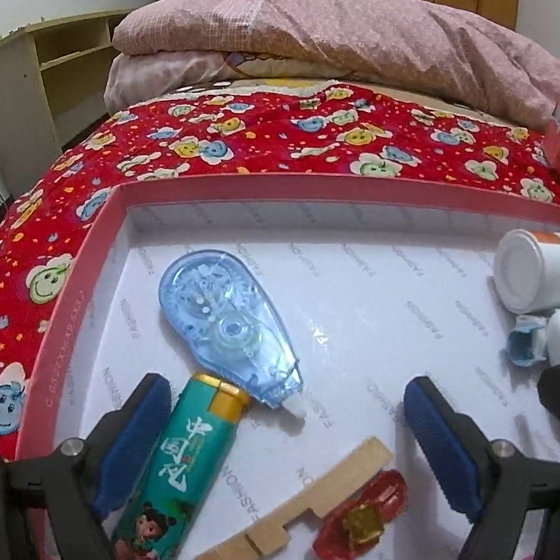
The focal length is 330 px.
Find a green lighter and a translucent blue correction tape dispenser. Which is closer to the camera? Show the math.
Green lighter: pixel (168, 496), depth ≈ 8.8 cm
Translucent blue correction tape dispenser: pixel (213, 301), depth ≈ 13.1 cm
Comparison: 8.8 < 13.1
Answer: green lighter
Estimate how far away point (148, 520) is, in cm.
8.2
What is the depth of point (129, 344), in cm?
13.2
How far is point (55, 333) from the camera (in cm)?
10.2
